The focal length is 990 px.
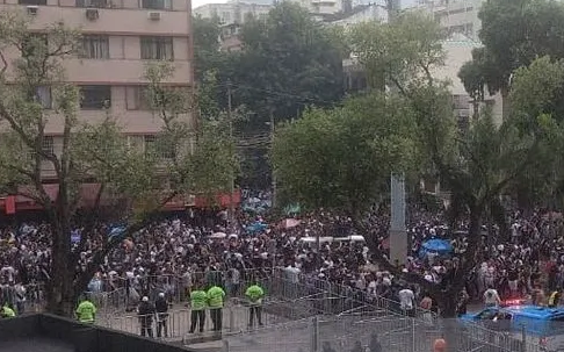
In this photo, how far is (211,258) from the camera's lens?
101 feet

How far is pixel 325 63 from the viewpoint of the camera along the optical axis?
6160 centimetres

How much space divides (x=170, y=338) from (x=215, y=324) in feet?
3.69

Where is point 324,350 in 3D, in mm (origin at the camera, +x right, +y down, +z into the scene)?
(615, 2531, 14304)

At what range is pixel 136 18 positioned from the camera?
44332mm

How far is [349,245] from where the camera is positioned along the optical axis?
34.6m

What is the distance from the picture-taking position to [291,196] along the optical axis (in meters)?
21.7

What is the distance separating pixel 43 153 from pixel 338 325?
39.6ft

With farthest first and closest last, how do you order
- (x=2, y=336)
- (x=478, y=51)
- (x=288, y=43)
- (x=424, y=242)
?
(x=288, y=43) > (x=478, y=51) > (x=424, y=242) > (x=2, y=336)

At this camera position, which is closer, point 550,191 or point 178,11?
point 550,191

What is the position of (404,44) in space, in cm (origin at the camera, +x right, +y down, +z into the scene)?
(256, -272, 2071)

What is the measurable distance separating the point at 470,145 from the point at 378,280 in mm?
5850

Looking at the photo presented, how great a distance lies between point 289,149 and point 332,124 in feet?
3.66

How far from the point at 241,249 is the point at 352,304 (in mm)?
11312

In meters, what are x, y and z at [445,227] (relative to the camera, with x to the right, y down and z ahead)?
(6.65, 2.07, 40.04)

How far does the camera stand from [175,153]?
24722 millimetres

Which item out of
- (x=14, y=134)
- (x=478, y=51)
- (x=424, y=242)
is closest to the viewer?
(x=14, y=134)

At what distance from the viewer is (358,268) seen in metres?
29.7

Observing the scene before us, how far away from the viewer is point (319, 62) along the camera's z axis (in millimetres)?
61293

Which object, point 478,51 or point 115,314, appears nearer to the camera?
point 115,314

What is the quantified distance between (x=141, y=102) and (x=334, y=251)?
14984 millimetres

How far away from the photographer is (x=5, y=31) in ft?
79.8

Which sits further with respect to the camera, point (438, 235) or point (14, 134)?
point (438, 235)
